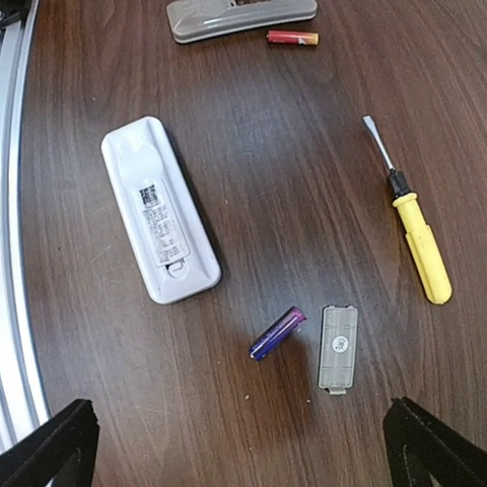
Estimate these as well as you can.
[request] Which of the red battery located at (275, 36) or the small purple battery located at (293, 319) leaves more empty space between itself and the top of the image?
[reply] The small purple battery.
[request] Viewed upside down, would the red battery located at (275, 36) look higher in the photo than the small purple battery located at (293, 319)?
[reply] No.
